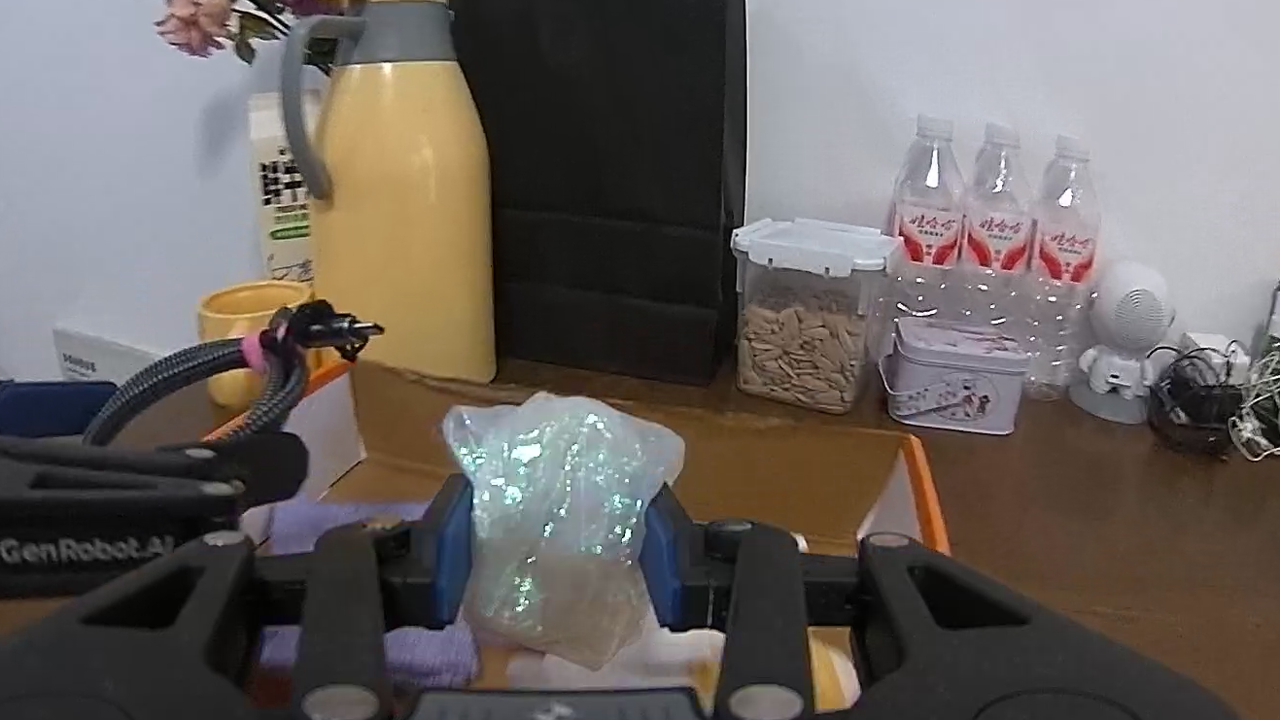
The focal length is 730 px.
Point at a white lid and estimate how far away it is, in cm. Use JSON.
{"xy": [833, 249], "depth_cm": 49.7}
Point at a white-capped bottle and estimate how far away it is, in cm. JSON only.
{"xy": [1000, 227], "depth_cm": 51.4}
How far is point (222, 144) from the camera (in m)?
0.871
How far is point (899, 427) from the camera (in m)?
0.502
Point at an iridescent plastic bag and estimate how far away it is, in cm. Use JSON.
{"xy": [568, 472], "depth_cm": 13.7}
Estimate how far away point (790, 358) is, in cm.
53.1
